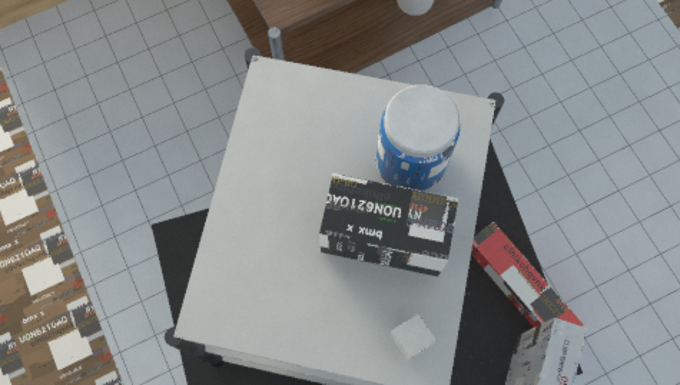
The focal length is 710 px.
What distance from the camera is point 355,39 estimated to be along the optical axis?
115.0 cm

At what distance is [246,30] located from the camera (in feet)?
3.792

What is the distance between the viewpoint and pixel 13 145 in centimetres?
187.1

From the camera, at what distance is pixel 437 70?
1147 millimetres

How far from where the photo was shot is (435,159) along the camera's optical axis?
693mm

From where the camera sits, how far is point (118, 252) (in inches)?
41.45

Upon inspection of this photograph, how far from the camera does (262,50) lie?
3.754 ft

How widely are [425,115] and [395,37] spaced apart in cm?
49.7

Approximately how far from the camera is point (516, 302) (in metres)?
1.015

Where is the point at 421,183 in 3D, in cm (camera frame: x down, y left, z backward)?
(-0.9, -8.7, -75.3)

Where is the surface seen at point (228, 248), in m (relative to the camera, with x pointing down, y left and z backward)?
(0.061, 0.122, -0.769)

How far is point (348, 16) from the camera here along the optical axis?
1.164 m

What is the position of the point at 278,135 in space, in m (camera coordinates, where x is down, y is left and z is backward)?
(-0.066, 0.071, -0.811)
